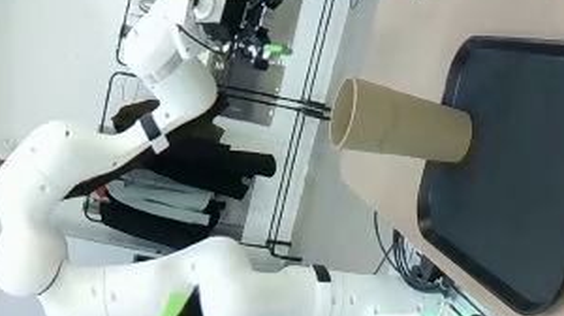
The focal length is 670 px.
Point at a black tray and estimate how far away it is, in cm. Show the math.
Position in the image: (506, 211)
Edges: (484, 282), (546, 41)
Size in the image = sqrt((546 - 484)^2 + (282 - 41)^2) = 249 px
Physical size ≈ 26.4 cm
Distance from the camera = focal length * physical size / size in the image = 670 * 26.4 / 249 = 71.0 cm
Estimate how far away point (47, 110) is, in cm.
433.1
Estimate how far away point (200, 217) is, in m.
4.27
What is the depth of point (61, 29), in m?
4.28
